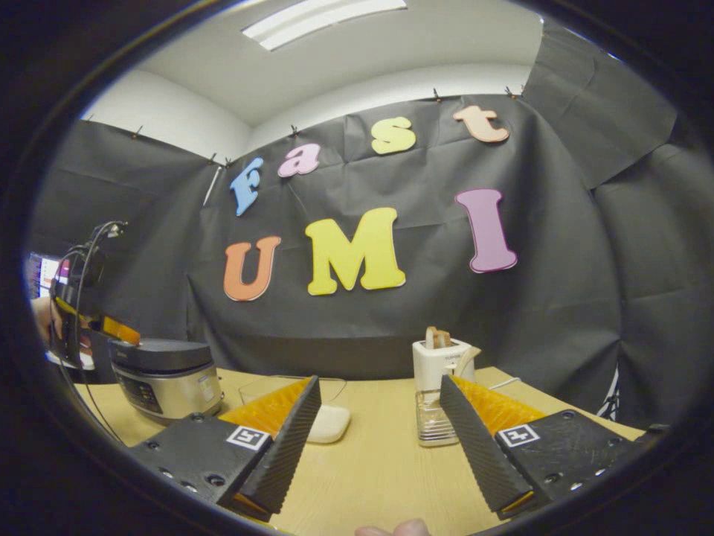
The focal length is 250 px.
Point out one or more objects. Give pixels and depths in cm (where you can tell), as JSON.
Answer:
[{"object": "chopstick holder", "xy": [433, 426], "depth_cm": 29.1}, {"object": "bench", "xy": [378, 476]}]

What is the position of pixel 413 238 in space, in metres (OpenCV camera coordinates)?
(0.179, -0.110, 0.768)

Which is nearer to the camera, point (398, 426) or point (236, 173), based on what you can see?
point (398, 426)

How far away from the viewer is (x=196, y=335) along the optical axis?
1.026 metres

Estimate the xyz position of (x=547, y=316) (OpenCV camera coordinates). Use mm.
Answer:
(586, 155, 571)

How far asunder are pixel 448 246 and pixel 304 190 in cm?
66.0

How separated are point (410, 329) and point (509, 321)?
320mm

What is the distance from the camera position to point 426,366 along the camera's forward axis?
472 millimetres

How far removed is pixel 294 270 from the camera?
921mm

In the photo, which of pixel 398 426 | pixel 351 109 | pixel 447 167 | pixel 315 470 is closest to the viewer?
pixel 315 470

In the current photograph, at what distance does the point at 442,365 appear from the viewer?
0.454m

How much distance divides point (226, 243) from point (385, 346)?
37.24 inches

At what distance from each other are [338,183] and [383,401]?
897 mm

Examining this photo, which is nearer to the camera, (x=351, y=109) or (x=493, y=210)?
(x=493, y=210)

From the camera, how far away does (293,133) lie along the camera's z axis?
116.4 centimetres

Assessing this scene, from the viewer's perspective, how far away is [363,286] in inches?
31.51

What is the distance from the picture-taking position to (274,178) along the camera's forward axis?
3.646ft

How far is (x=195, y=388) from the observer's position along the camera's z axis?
1.138ft
